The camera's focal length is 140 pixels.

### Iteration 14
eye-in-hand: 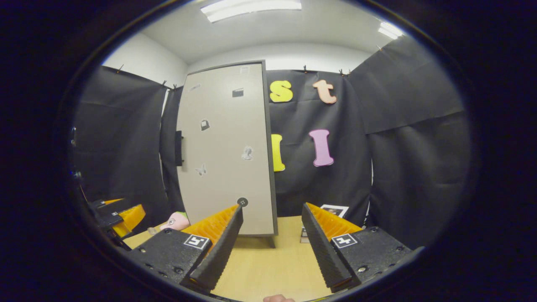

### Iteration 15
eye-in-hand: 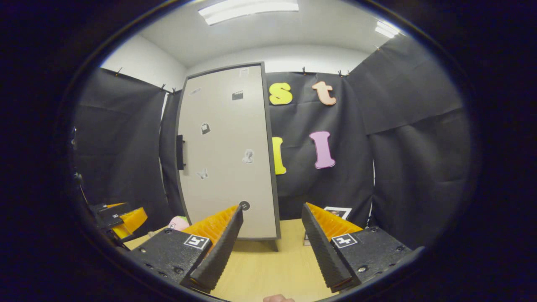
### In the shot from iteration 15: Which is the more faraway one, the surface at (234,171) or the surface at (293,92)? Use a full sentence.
Between the surface at (234,171) and the surface at (293,92), the object deeper in the scene is the surface at (293,92).

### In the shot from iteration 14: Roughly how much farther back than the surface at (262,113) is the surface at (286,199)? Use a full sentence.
The difference in camera distance, the surface at (286,199) minus the surface at (262,113), is 57.0 cm.

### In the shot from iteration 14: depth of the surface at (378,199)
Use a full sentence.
From the lens, the surface at (378,199) is about 75.8 cm away.

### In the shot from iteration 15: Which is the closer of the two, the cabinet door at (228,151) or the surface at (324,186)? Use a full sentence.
Out of the cabinet door at (228,151) and the surface at (324,186), closest to the camera is the cabinet door at (228,151).

